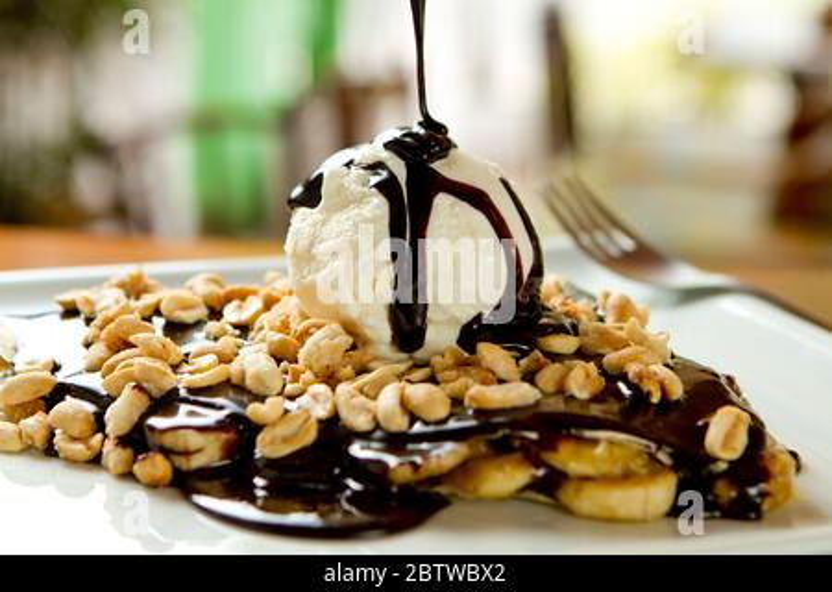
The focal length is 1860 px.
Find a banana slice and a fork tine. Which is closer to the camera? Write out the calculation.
Banana slice: pixel (620, 496), depth ≈ 38.6 cm
Fork tine: pixel (574, 224), depth ≈ 58.9 cm
Comparison: 38.6 < 58.9
Closer to the camera: banana slice
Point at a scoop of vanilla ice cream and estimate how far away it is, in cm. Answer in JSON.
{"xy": [365, 258], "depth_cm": 43.7}
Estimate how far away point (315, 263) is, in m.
0.448
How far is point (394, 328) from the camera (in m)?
0.435
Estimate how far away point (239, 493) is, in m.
0.394
